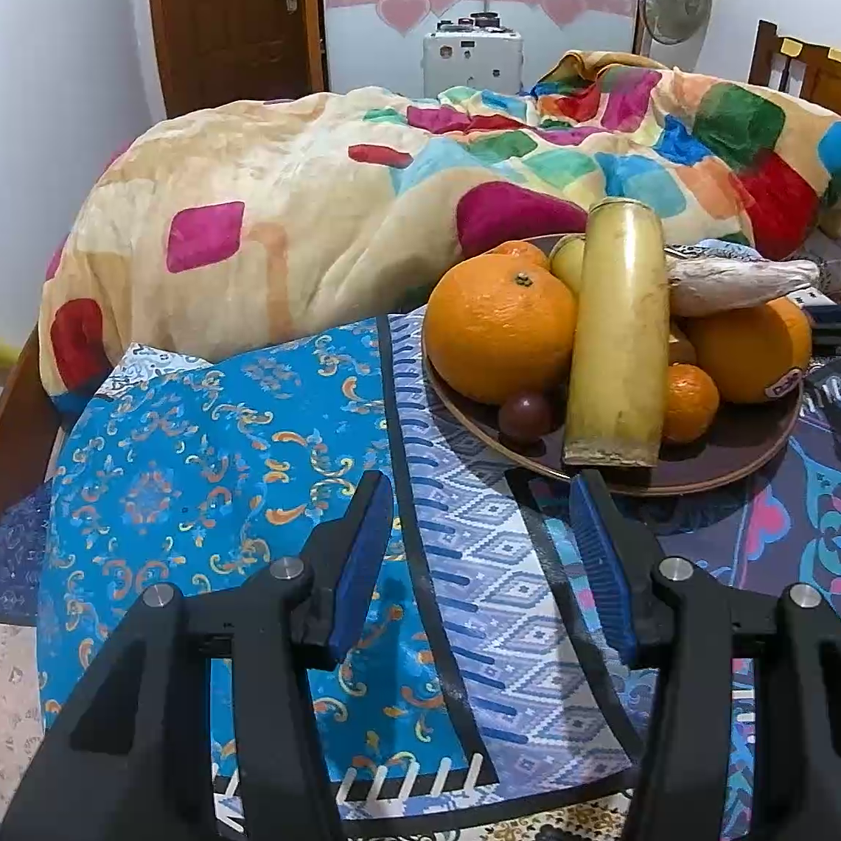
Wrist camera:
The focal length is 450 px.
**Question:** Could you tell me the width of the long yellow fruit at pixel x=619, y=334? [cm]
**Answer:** 3.3 cm

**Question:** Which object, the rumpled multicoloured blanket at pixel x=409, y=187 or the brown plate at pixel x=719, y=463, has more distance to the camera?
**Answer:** The rumpled multicoloured blanket

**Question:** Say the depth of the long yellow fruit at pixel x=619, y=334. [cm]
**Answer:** 14.9 cm

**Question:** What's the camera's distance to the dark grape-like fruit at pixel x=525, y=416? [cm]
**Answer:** 16.1 cm

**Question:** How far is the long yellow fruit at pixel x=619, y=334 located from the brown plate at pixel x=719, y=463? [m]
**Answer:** 0.069 m

